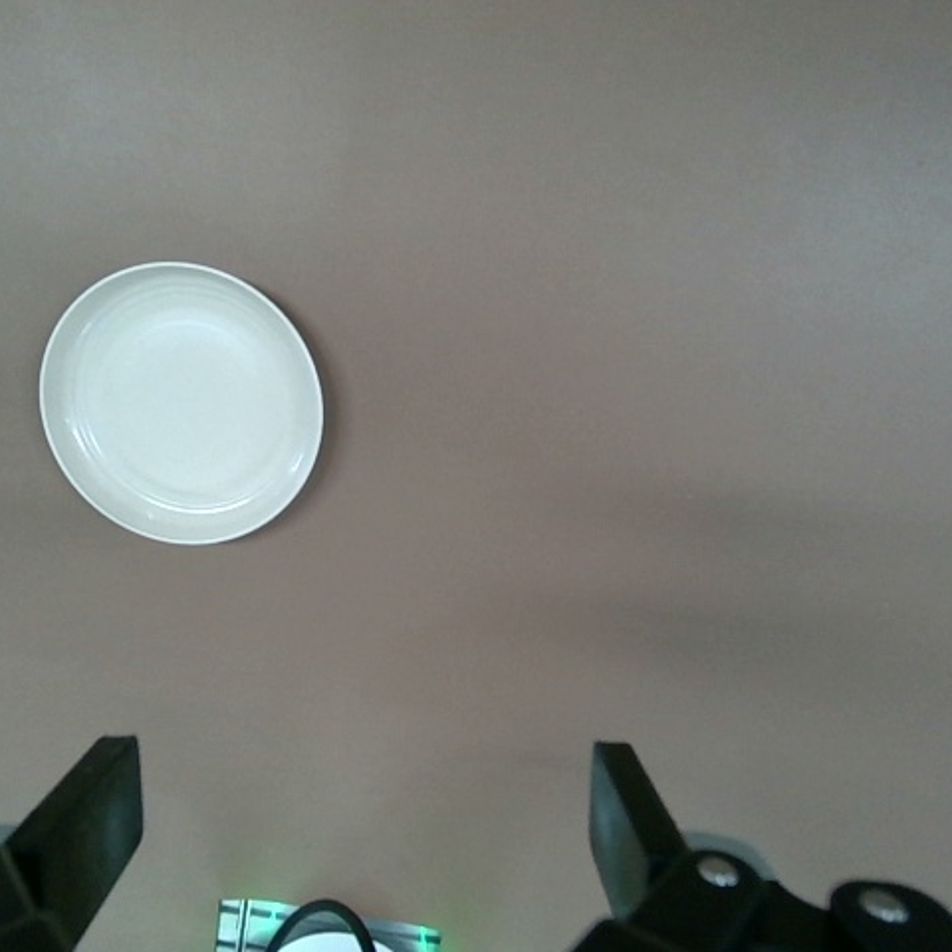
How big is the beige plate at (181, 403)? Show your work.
True span ≈ 19.9 cm
Opposite edges: (40, 403), (322, 403)
Span in pixels = 322 - 40 = 282 px
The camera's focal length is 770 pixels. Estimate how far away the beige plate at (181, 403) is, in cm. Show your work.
Depth = focal length × true span / span in pixels = 770 × 19.9 / 282 = 54.3 cm
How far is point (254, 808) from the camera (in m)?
0.65
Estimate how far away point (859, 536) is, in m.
0.57
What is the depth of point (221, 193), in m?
0.52
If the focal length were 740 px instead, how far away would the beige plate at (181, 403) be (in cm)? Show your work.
Depth = focal length × true span / span in pixels = 740 × 19.9 / 282 = 52.2 cm
